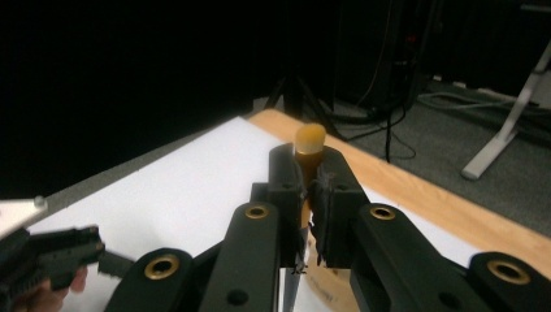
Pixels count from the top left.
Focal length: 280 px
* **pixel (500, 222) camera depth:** 41.8cm.
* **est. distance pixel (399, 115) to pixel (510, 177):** 64.7cm.
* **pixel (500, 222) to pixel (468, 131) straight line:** 137.6cm.
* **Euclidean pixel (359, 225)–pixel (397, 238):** 1.0cm.
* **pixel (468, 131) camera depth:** 155.5cm.
